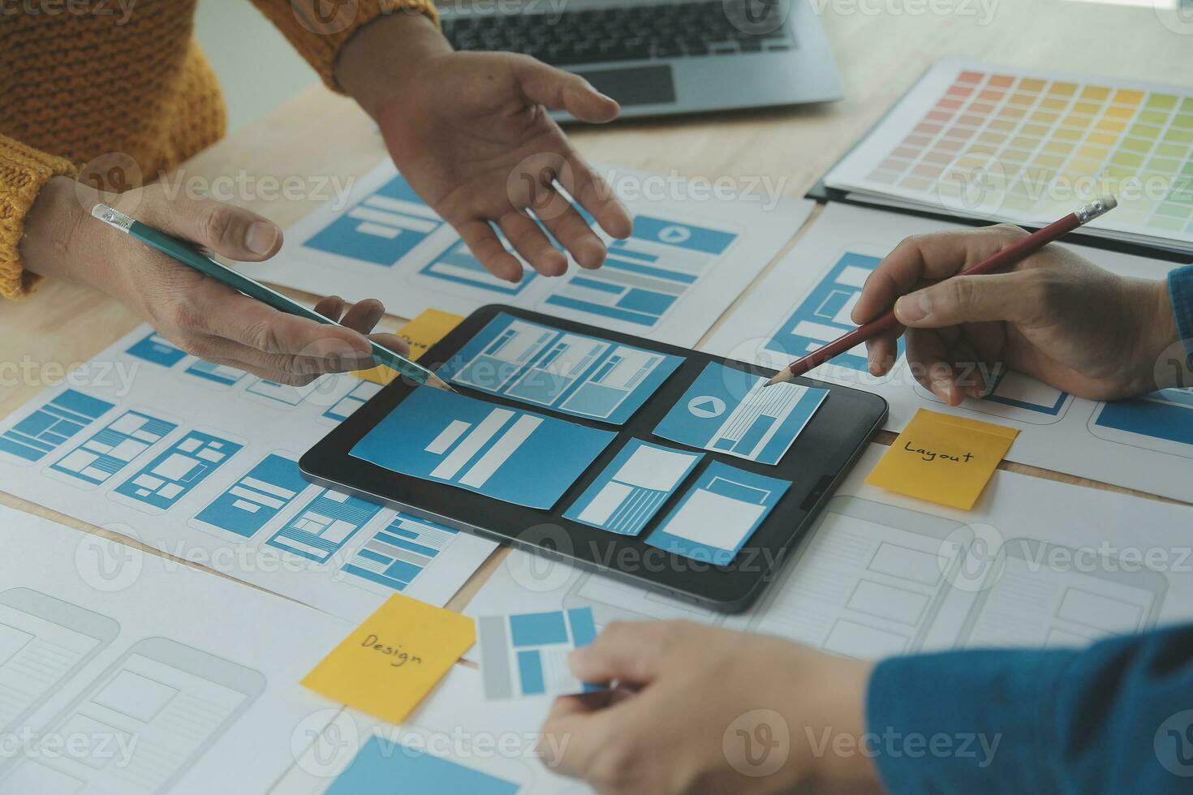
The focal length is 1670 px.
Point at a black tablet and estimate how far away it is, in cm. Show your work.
Pixel: (606, 453)
Edges: (334, 429), (840, 477)
Size in the image = √((840 - 334)² + (477 - 429)²) = 508 px
Real size ≈ 20.9 cm
Distance = focal length × real size / size in the image = 1670 × 20.9 / 508 = 68.7 cm
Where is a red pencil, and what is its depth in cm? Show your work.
Pixel: (969, 272)
Edges: (766, 384), (1114, 198)
Size in the image = √((1114 - 766)² + (384 - 198)²) = 395 px
Real size ≈ 16.5 cm
Distance = focal length × real size / size in the image = 1670 × 16.5 / 395 = 69.8 cm
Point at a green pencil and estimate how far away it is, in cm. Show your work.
Pixel: (251, 286)
Edges: (94, 208), (452, 390)
Size in the image = √((452 - 94)² + (390 - 208)²) = 402 px
Real size ≈ 16.9 cm
Distance = focal length × real size / size in the image = 1670 × 16.9 / 402 = 70.2 cm
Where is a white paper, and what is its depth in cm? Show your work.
Pixel: (471, 289)
Edges: (251, 269), (791, 236)
Size in the image = √((791 - 251)² + (269 - 236)²) = 541 px
Real size ≈ 27.4 cm
Distance = focal length × real size / size in the image = 1670 × 27.4 / 541 = 84.6 cm
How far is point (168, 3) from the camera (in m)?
0.88
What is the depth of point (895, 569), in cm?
63.0
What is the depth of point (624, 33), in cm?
102.0
